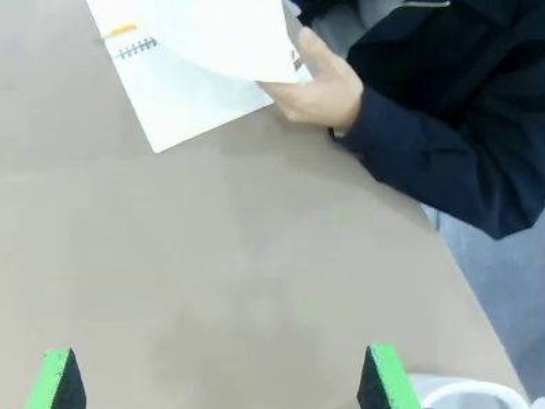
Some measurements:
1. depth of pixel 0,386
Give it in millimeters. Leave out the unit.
466
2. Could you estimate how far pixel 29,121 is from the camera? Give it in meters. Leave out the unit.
0.548
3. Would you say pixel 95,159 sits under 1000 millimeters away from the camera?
yes
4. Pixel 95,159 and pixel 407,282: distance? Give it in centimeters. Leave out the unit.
38.0
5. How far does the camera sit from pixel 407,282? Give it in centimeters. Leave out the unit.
53.8
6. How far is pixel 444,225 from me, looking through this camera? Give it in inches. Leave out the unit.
59.1
